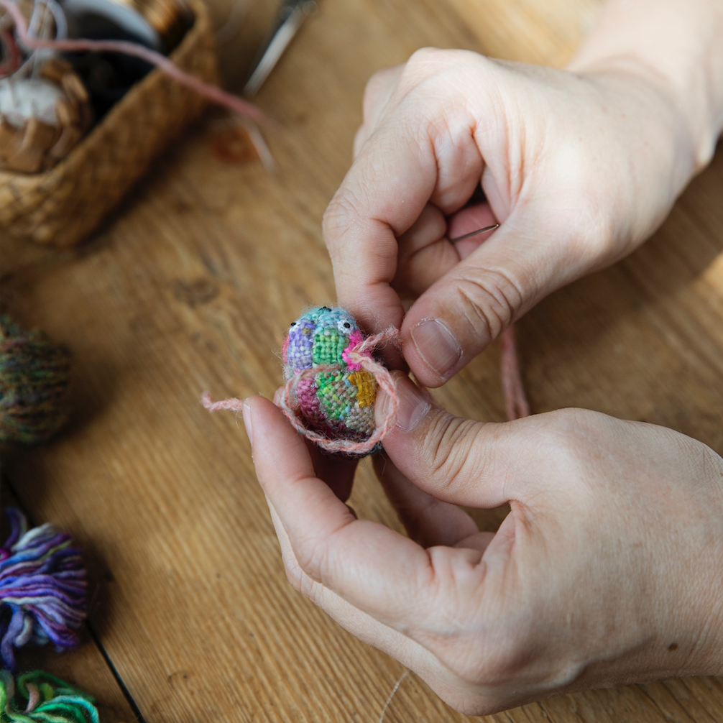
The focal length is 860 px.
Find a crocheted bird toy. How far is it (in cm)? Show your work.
Location: (333, 383)
Opposite edges: (302, 314), (363, 456)
Span in pixels = √((363 − 302)² + (456 − 314)²) = 155 px
True span ≈ 3.8 cm
Distance = focal length × true span ÷ span in pixels = 860 × 3.8 ÷ 155 = 21.1 cm
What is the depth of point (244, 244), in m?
0.29
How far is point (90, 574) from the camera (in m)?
0.25
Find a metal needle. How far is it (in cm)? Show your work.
Location: (473, 233)
Opposite edges: (450, 241), (499, 224)
Span in pixels = √((499 − 450)² + (241 − 224)²) = 52 px
True span ≈ 1.5 cm
Distance = focal length × true span ÷ span in pixels = 860 × 1.5 ÷ 52 = 24.8 cm
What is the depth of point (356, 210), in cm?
23.0
